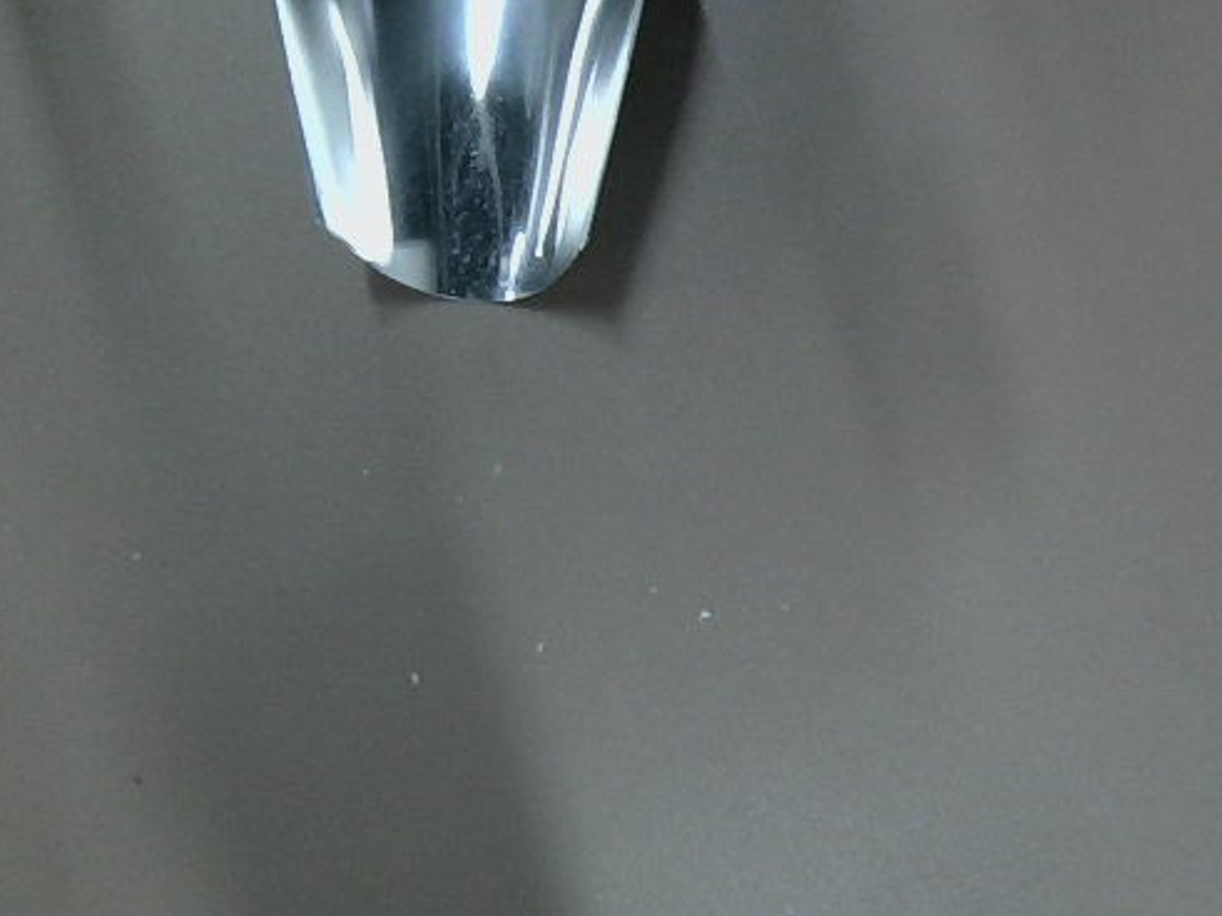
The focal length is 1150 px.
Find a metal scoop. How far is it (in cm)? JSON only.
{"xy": [456, 60], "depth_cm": 29.1}
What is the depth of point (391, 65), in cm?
28.8
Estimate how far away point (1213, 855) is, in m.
0.324
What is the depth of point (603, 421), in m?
0.317
